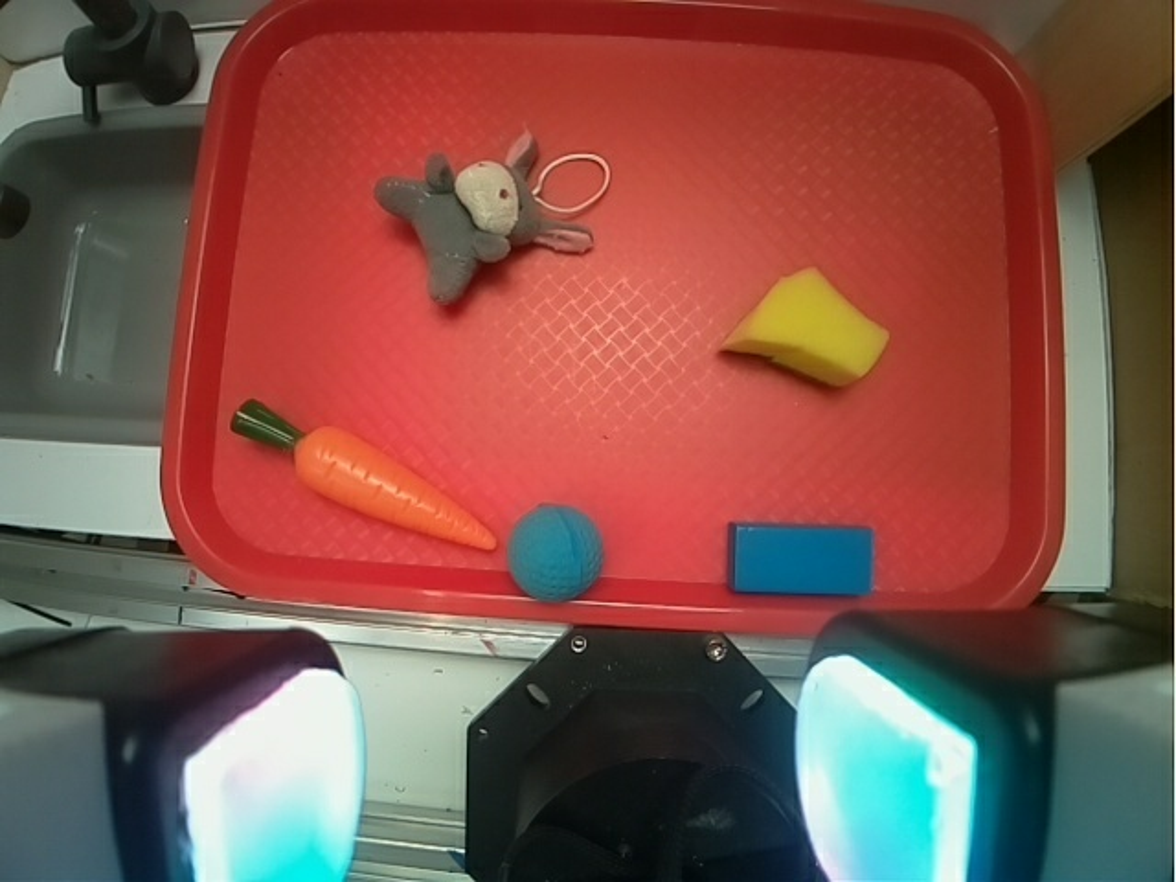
How far away does the blue ball sit from the point where this was shot? No need to be exact.
250 millimetres
Any tray in view? Yes or no?
yes
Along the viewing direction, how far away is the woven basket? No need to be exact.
I can't spot any woven basket.
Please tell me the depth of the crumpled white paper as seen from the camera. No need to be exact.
I can't tell, because I don't see any crumpled white paper.
Estimate the camera's range to the carrot. No need to be exact.
268 millimetres
